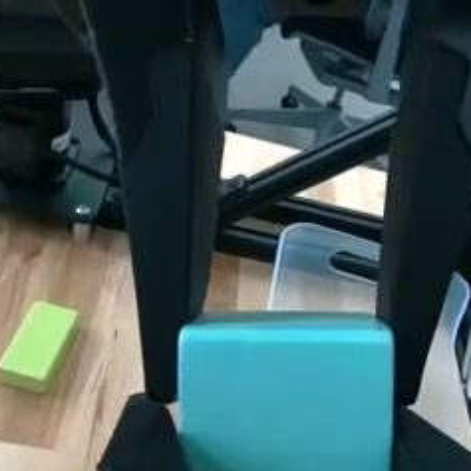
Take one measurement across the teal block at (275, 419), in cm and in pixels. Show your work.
Physical size ≈ 3.0 cm
Opposite edges: (181, 419), (392, 419)
Apparent size = 392 - 181 = 211 px
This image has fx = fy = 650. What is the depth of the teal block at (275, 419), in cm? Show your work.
Distance = focal length × physical size / apparent size = 650 × 3.0 / 211 = 9.2 cm
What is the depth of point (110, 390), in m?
0.41
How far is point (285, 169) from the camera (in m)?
0.49
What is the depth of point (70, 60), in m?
0.43
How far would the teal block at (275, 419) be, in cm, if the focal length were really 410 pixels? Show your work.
Distance = focal length × physical size / apparent size = 410 × 3.0 / 211 = 5.8 cm
